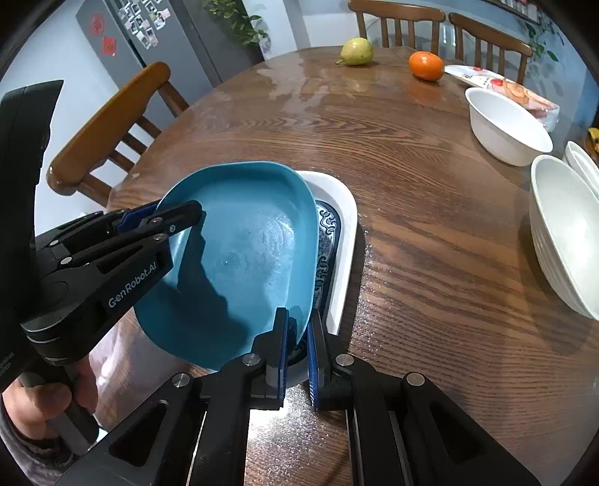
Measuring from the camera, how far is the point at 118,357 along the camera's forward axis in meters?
0.157

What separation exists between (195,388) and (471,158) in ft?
0.914

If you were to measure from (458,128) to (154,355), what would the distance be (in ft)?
1.279

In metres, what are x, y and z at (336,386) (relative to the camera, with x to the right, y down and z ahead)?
(0.013, 0.044, 0.068)

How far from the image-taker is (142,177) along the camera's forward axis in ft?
0.935

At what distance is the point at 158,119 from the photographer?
1.158 m

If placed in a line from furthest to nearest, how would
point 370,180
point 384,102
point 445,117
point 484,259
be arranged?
point 384,102, point 445,117, point 370,180, point 484,259

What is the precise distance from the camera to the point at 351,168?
19.3cm

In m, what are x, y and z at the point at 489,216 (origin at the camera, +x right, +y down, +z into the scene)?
(0.162, -0.033, 0.142)

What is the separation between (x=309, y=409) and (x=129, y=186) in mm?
382

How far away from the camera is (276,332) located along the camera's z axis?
97 mm

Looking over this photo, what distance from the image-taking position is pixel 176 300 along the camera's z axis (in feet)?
0.477

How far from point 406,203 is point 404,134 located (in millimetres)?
99

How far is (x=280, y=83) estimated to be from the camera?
318mm

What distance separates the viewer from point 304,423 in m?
0.113

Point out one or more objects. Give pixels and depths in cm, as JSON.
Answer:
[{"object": "white rectangular dish", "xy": [347, 225], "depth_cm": 13.8}, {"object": "blue plate", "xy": [243, 254], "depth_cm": 14.9}]

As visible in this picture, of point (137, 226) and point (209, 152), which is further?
point (209, 152)

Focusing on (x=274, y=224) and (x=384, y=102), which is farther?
(x=384, y=102)
